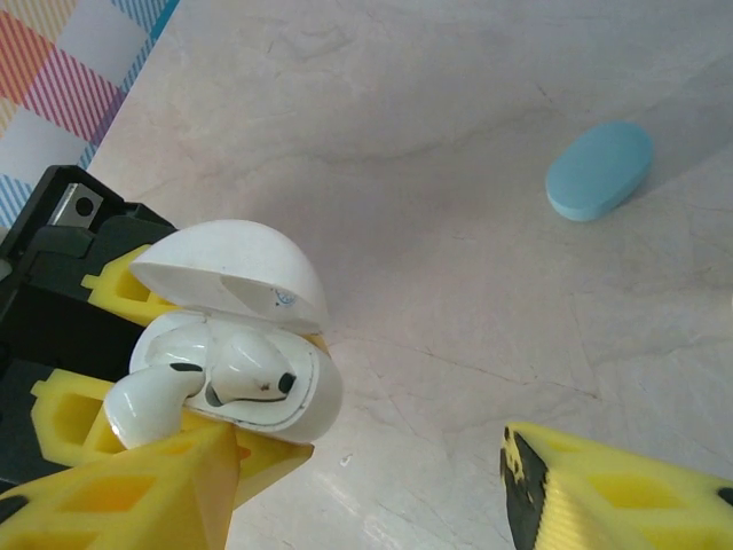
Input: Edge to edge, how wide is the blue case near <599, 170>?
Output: 4.3 centimetres
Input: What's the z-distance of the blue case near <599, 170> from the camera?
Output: 24.8 centimetres
